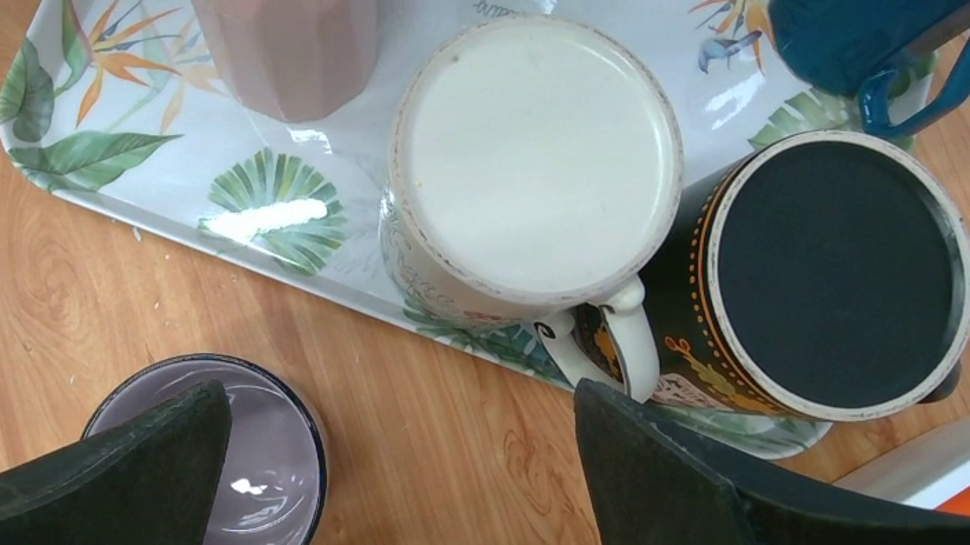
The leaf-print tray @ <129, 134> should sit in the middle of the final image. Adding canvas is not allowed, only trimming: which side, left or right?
right

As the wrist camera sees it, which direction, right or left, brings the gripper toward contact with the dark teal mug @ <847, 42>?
right

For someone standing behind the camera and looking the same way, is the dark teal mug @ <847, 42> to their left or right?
right

